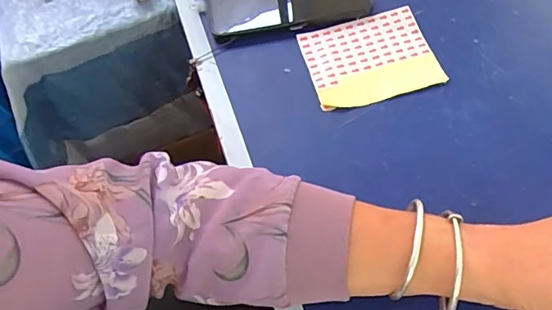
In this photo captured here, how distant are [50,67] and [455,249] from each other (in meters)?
0.466

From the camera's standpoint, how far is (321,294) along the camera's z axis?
32.0 cm

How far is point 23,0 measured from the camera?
54.5cm

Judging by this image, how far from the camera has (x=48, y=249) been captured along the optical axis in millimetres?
268

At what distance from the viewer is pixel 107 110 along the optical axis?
61.3 centimetres

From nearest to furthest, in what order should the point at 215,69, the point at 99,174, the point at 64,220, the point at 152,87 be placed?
the point at 64,220 < the point at 99,174 < the point at 215,69 < the point at 152,87

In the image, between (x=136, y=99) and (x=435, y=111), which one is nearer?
(x=435, y=111)

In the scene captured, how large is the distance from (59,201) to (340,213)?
0.549ft

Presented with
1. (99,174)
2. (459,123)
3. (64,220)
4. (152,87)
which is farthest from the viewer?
(152,87)

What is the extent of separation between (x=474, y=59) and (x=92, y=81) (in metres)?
0.432

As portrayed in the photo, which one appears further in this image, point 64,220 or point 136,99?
point 136,99

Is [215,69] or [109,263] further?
[215,69]

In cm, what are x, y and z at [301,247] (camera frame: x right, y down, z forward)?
(1.8, 6.2, 31.6)

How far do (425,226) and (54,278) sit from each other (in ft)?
0.691

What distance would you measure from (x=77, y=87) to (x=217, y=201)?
34.0 centimetres

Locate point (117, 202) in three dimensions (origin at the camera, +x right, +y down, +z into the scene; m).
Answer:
(-0.099, 0.029, 0.312)

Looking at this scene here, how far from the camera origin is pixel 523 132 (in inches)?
15.16

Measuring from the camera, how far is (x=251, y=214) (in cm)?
30.4

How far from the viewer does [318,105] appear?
41.8 cm

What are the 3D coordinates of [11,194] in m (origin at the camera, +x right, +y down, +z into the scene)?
(-0.140, 0.020, 0.269)

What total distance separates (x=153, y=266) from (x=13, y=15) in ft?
1.294

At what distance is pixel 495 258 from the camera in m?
0.252

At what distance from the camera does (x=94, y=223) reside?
28.2 centimetres
